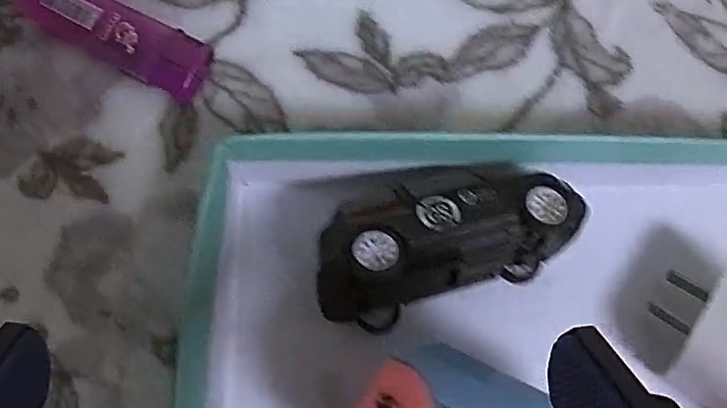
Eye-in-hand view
Comparing the black toy car with the magenta tube, the object at greater depth is the magenta tube.
The distance between the lens and the teal-rimmed box is 143 millimeters.
The black toy car is roughly 33 millimeters across.
As the crow flies, the black toy car located at (445, 241) to the white plug adapter located at (725, 325) is 86 millimeters.
The z-distance from the camera to the white plug adapter is 128 millimeters.
